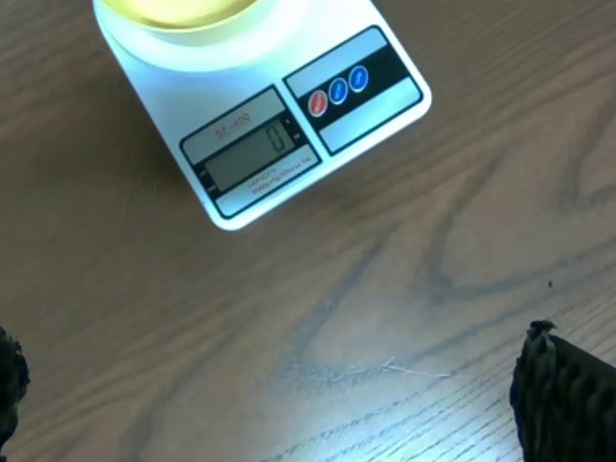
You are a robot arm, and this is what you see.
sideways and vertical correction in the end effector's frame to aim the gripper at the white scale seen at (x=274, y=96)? Move the gripper 0.1 centimetres to the right and 2.2 centimetres down.
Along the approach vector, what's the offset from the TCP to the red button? 23.2 centimetres more.
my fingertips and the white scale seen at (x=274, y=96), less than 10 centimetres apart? no
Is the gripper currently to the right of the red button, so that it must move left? no
